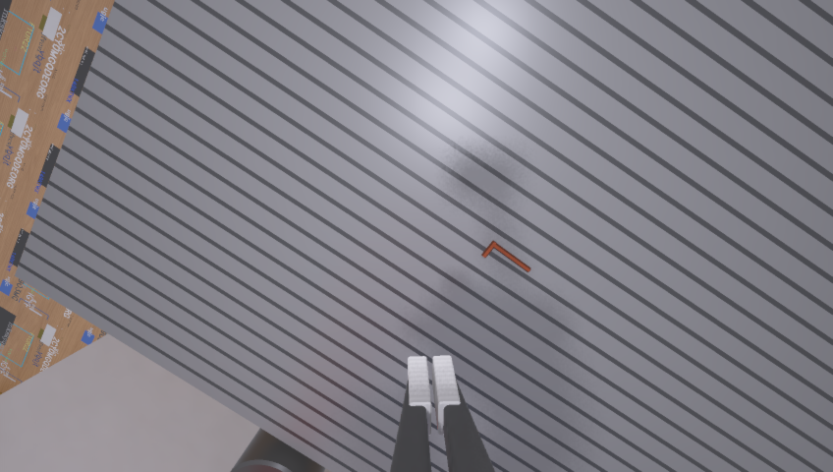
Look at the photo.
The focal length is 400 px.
Where does the surface at (609, 429) sit relative to the end effector, in its frame, along all three axes? Measure in inches. No need to be exact. Answer in a sentence.
In the end effector's own frame, reaching the surface at (609, 429) takes a move of 7in to the right, 8in down and 6in forward.
Which is nearer the gripper: the surface at (751, 80), or the hex key? Answer in a sentence.
Between the surface at (751, 80) and the hex key, the closer to the fingers is the hex key.
If I'm looking through this camera, how far away is the surface at (777, 431)? Measure in inches. No need to be exact. Answer in a sentence.
The camera sees the surface at (777, 431) at a depth of 14in.
how much do we translate the arm in the plane normal to the approach direction to target the surface at (777, 431)
Measure in inches. No need to be exact. Answer in a sentence.
The lateral and vertical move bringing the gripper in line with the surface at (777, 431) is 13in to the right and 7in down.
